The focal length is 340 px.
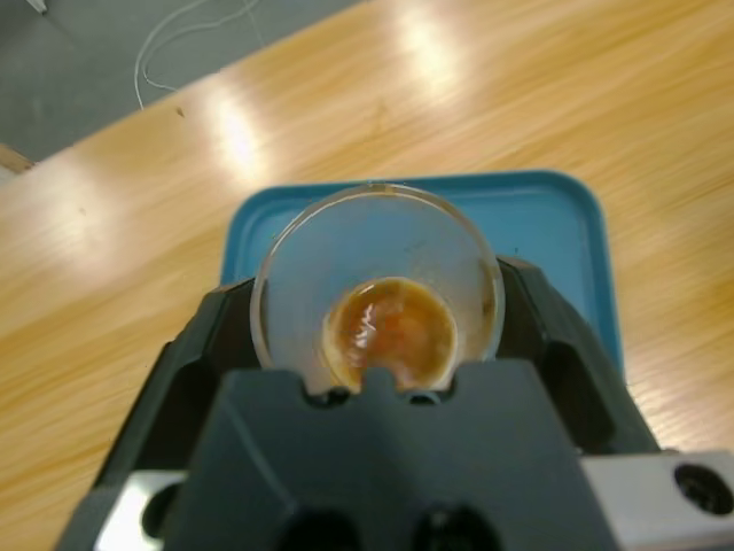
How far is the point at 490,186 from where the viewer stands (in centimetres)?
22.1

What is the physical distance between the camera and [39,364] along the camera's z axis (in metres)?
0.26

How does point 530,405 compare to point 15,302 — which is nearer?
point 530,405

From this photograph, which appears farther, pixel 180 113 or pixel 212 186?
pixel 180 113

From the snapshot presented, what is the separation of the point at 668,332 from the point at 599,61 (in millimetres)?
191

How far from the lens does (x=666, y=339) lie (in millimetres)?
186

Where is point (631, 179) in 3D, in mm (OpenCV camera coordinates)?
(160, -74, 211)

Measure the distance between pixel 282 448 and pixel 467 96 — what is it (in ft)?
0.89

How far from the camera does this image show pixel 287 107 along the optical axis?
0.27m

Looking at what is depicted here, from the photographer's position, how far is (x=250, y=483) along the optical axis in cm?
4.4

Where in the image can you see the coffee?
(389, 331)

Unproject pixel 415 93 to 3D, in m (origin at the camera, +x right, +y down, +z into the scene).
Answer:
(0.031, -0.153, 0.255)

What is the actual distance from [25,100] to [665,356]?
8.376 feet

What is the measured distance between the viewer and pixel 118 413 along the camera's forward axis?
0.23 metres

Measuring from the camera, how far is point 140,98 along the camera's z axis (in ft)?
4.67

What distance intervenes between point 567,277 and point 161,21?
2133mm

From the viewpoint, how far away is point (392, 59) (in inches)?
10.49

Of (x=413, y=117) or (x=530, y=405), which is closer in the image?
(x=530, y=405)
